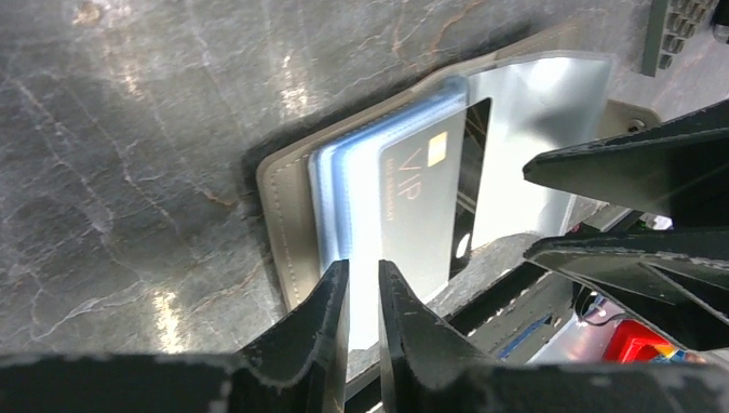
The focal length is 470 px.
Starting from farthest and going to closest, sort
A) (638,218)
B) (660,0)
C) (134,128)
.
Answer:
(638,218), (660,0), (134,128)

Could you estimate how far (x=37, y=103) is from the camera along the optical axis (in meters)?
0.086

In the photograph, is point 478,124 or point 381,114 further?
point 478,124

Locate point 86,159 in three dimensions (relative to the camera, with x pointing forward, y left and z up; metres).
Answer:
(0.095, 0.057, 0.010)

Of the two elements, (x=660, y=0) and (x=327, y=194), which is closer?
(x=327, y=194)

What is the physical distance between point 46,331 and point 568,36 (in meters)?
0.223

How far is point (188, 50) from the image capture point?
0.101 meters

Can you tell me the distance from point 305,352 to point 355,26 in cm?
9.0

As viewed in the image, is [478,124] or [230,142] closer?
[230,142]

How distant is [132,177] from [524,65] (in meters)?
0.141

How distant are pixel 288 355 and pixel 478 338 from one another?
26.5 centimetres

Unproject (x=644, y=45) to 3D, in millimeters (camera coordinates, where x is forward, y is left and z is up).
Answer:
(297, -180, 103)

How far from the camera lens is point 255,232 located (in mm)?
135

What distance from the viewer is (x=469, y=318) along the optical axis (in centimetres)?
30.7

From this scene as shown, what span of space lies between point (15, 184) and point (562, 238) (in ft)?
0.510

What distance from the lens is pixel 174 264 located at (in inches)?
4.77

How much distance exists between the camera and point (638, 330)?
0.776 m

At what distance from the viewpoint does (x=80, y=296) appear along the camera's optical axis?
107 mm

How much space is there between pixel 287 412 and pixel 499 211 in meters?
0.191

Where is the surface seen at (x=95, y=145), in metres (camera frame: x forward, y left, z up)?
(0.096, 0.055, 0.012)

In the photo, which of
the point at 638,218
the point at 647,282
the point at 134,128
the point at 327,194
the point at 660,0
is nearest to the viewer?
the point at 134,128

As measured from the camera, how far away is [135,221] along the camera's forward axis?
0.109 metres

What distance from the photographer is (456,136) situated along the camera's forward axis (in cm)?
16.4
